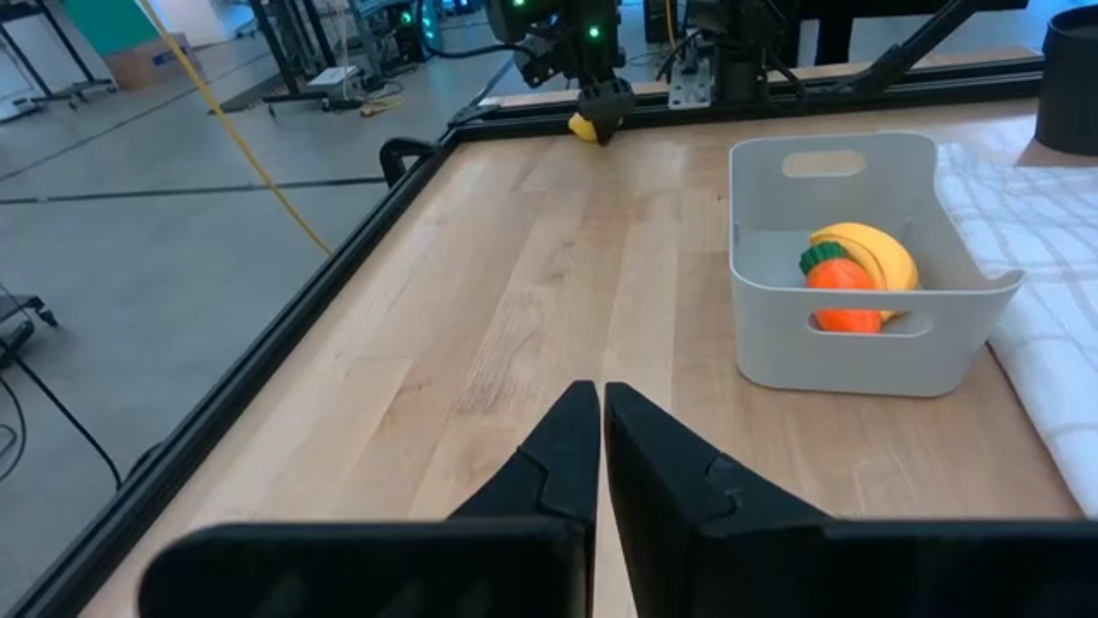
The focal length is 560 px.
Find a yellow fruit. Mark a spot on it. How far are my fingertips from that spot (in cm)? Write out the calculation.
Where the fingertips would meet: at (605, 412), depth ~ 11.0 cm
Yellow fruit: at (875, 249), depth ~ 37.3 cm
Ahead = object depth - fingertip depth = 37.3 - 11.0 = 26.3 cm
Right of the fingertips ~ 20.8 cm
Down from the fingertips ~ -6.3 cm
Distance = sqrt(ahead**2 + right**2 + down**2) = sqrt(26.3**2 + 20.8**2 + (-6.3)**2) = 34.1 cm
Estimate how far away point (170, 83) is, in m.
5.981
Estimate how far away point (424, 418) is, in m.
0.374
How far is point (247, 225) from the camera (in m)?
2.988
